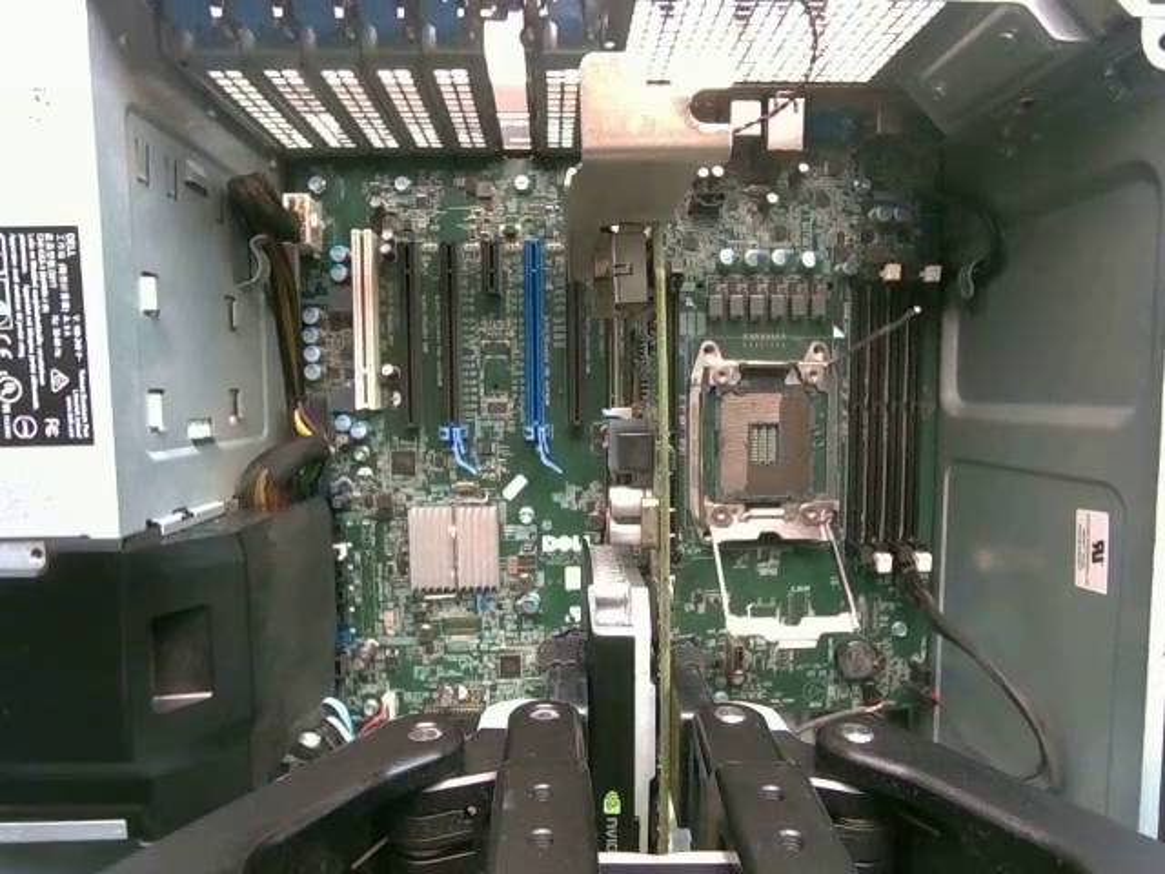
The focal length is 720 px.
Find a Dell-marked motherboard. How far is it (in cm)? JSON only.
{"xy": [477, 366], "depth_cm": 35.9}
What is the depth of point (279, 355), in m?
0.346
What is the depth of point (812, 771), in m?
0.098
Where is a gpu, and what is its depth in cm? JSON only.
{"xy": [619, 674], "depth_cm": 12.3}
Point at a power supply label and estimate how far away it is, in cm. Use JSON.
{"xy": [39, 335], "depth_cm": 21.0}
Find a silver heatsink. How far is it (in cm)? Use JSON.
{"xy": [452, 545], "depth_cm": 36.1}
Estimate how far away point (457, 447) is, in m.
0.348
